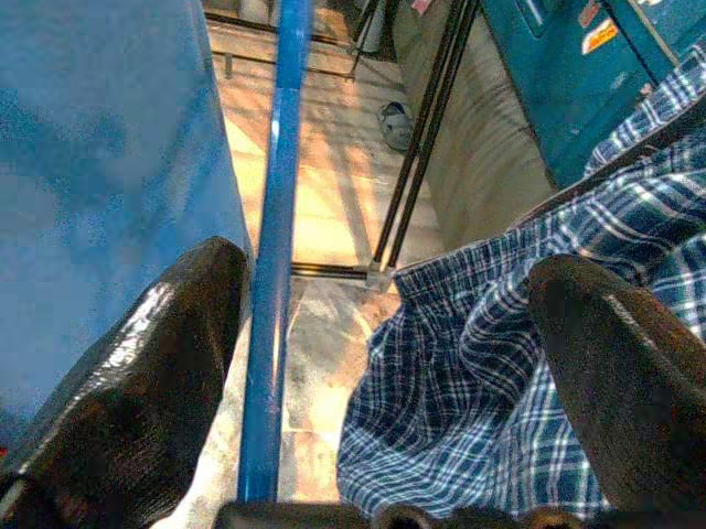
Pixel <440, 73>: more than 40 in from the lens or not?
A) No
B) Yes

A

I need to know if pixel <589, 76> is closer than 11 in to the camera.
A) No
B) Yes

A

how far apart pixel <531, 171> and pixel <589, 76>
A) 11.3 in
B) 6.5 in

B

Need to know if pixel <544, 169> is further from the camera than pixel <389, 223>.
A) Yes
B) No

B

With pixel <656, 367> as zero, what's the depth of pixel <531, 171>?
A) 48.7 in
B) 24.2 in

B

how far is it pixel <389, 223> to pixel <656, 367>
A) 51.5 in
B) 33.0 in

B

What is the depth value of pixel <96, 358>?
A) 2.4 in
B) 1.6 in
C) 3.6 in
D) 5.4 in

A

Distance, pixel <96, 358> to pixel <544, 169>?
A) 38.3 in
B) 18.9 in
C) 13.2 in
D) 26.9 in

D

